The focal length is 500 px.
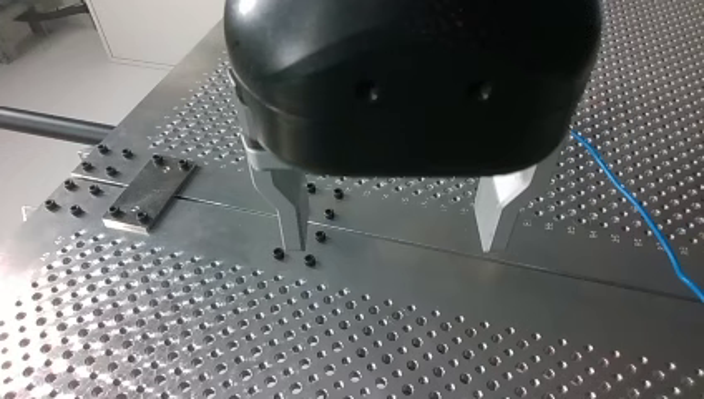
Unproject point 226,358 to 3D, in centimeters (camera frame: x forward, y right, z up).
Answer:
(39.1, -10.1, -11.0)

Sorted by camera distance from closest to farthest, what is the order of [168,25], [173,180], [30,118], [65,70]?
1. [173,180]
2. [30,118]
3. [168,25]
4. [65,70]

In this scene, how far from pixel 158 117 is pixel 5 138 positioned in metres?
1.395

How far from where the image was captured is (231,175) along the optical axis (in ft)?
1.758

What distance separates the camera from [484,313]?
1.374 feet

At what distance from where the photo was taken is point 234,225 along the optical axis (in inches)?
19.17

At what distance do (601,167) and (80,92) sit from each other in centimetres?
182.1

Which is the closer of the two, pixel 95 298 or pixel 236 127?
pixel 95 298

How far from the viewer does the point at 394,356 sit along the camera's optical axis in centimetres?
39.1

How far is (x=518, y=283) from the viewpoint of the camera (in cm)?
43.9

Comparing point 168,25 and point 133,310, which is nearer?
point 133,310

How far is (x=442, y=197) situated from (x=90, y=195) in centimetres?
35.8

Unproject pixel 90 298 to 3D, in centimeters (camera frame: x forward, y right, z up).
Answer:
(43.0, -22.7, -7.1)

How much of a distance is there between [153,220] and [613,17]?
728 mm

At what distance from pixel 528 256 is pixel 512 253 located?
15 millimetres

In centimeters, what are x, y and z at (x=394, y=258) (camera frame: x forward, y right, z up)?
(45.9, 3.3, -3.9)

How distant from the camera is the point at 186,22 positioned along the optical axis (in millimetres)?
1748

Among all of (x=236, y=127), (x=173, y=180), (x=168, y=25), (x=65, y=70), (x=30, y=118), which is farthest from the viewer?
(x=65, y=70)

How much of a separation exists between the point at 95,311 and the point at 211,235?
11.5 cm

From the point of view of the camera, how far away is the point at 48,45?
2.034m

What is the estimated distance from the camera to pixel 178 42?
5.959ft

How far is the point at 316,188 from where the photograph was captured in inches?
20.54
